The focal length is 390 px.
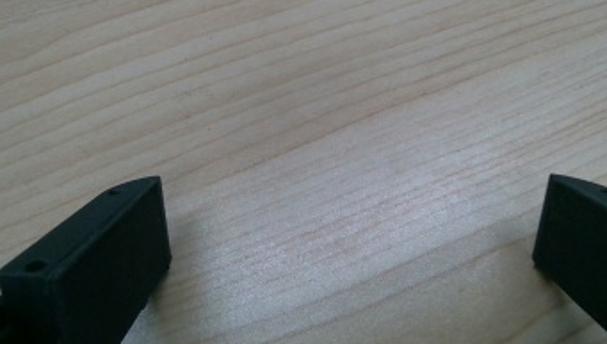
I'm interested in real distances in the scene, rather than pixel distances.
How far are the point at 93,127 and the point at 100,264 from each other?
0.077 m

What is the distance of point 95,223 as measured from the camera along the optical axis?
69 millimetres

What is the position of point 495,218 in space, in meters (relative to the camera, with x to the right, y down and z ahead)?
(0.056, 0.014, 0.113)

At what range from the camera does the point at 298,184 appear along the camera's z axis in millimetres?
118

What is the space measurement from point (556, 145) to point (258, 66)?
103mm

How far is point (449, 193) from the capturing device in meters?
0.116

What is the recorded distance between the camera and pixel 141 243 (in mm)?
80

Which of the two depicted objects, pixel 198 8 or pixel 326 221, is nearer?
pixel 326 221

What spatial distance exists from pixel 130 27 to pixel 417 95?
11.0 cm

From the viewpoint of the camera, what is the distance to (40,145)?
12.6cm

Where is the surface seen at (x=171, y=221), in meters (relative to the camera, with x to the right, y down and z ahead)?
(-0.039, 0.015, 0.114)

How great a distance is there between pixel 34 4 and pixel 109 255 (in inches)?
5.44

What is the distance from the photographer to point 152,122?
12.9 cm

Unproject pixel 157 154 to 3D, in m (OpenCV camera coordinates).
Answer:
(-0.047, -0.006, 0.124)

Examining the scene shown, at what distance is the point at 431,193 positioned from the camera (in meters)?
0.116

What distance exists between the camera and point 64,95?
0.134 meters

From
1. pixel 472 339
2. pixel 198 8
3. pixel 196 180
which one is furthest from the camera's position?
pixel 198 8

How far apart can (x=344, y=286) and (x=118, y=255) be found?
5.8 cm

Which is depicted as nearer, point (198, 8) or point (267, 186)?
point (267, 186)

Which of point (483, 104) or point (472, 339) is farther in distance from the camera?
point (483, 104)

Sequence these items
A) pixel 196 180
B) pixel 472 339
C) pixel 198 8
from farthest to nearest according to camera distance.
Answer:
pixel 198 8 > pixel 196 180 > pixel 472 339

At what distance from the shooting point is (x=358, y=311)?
102 mm

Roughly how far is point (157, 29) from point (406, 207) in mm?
113
